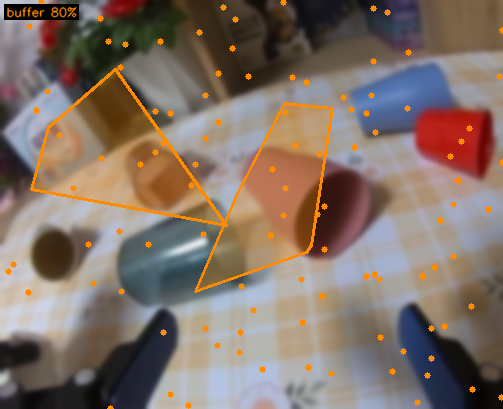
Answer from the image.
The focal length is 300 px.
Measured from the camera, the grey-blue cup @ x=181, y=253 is 8.5 inches away.
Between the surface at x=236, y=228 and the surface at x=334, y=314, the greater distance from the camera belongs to the surface at x=236, y=228.
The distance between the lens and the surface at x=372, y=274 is 8.2 inches.
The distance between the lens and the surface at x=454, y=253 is 7.5 inches.
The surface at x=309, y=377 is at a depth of 6.9 inches.
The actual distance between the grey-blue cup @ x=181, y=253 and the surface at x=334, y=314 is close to 4.7 inches.
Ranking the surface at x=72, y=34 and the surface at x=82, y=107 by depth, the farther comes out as the surface at x=82, y=107.
